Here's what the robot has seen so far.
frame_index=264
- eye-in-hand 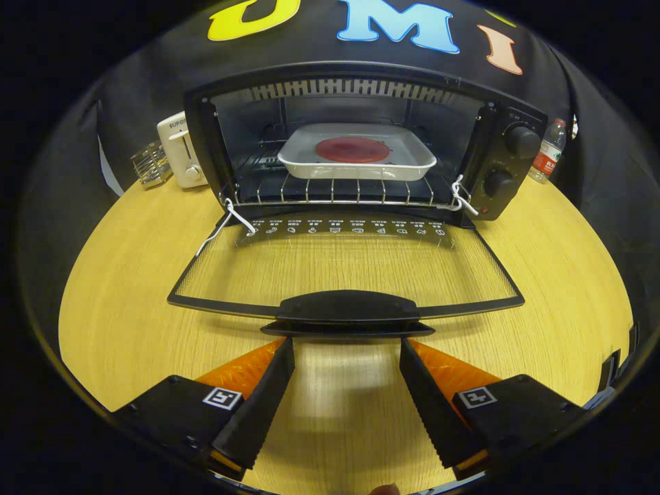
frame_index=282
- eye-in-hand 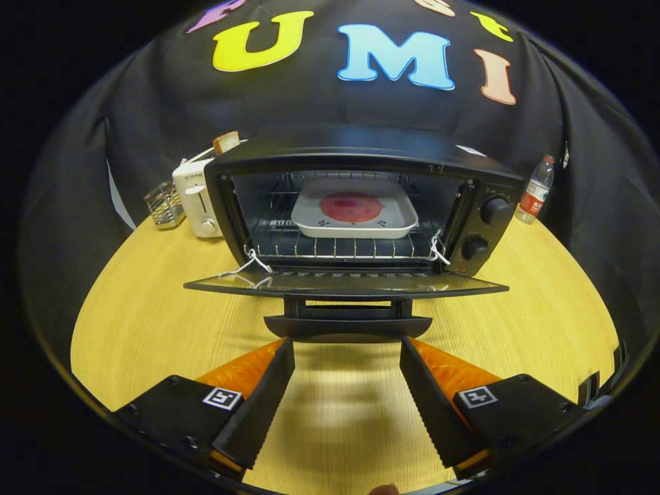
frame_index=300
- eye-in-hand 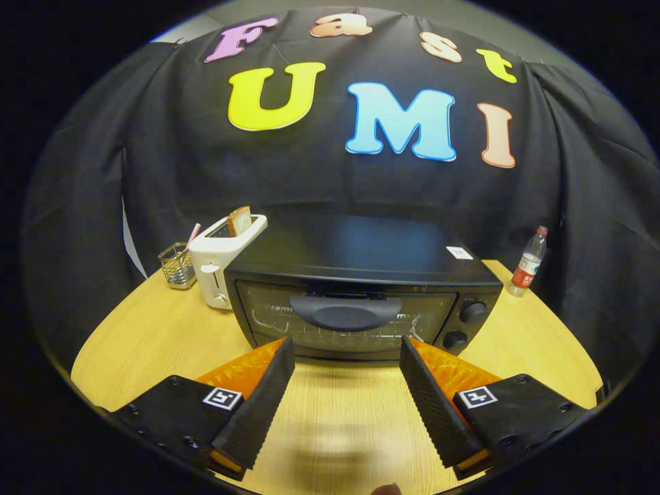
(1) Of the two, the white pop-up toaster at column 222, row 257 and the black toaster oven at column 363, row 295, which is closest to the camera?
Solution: the black toaster oven
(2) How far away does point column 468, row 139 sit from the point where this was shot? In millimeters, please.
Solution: 580 mm
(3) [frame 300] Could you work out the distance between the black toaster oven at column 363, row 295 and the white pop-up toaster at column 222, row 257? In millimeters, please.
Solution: 230 mm
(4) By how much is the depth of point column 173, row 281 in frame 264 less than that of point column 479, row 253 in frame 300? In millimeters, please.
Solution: 550 mm
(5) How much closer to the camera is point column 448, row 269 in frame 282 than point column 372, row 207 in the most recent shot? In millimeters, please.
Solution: 482 mm
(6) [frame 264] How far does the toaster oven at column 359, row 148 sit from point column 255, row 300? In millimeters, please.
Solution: 200 mm
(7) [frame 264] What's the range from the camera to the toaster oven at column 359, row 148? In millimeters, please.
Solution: 219 mm
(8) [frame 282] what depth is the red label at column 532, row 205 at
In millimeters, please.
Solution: 336 mm
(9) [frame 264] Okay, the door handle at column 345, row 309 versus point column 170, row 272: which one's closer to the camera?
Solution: the door handle at column 345, row 309
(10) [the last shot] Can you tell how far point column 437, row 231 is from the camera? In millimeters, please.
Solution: 335 mm
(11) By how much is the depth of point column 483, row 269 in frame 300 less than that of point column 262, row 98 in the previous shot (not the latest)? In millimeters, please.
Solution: 281 mm
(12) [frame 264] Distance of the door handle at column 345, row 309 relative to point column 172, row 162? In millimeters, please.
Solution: 330 mm
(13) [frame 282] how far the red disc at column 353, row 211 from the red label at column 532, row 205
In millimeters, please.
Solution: 419 mm
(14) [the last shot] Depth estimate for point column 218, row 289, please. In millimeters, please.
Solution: 337 mm
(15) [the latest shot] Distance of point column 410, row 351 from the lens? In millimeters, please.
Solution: 115 mm
